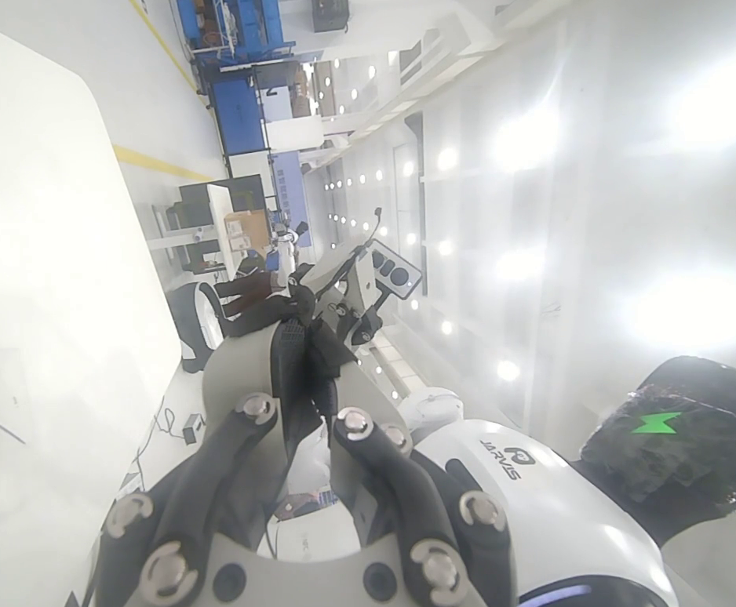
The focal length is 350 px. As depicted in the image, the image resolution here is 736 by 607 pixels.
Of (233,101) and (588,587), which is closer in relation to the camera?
(588,587)

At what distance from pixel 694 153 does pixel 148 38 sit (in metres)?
5.035

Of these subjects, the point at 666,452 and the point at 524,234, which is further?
the point at 524,234

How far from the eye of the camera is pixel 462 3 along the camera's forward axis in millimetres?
5022

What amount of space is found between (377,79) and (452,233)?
3101mm

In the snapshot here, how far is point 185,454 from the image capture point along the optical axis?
2.271 m

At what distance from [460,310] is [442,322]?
510 millimetres

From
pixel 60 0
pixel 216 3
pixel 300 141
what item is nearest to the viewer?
pixel 60 0

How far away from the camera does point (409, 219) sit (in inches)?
277.08

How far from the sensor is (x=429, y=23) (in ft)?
17.356

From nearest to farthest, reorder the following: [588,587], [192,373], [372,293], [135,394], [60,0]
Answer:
[372,293] < [588,587] < [135,394] < [60,0] < [192,373]

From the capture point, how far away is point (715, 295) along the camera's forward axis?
140.12 inches

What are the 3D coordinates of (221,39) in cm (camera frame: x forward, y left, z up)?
(495.4, 209.4, 364.6)

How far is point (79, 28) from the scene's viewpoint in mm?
1981

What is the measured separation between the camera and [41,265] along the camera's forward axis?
0.391 m

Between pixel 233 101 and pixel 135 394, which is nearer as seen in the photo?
pixel 135 394

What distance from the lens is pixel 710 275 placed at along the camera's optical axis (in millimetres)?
3579

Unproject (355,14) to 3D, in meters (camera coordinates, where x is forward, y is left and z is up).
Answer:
(5.131, 0.243, 3.863)

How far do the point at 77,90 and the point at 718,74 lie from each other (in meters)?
4.562

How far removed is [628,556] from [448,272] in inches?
242.27

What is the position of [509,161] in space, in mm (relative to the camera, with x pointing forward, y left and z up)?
(5186, -1790, 1825)

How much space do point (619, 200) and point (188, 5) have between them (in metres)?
5.635

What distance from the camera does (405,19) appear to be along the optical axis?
5.247 metres
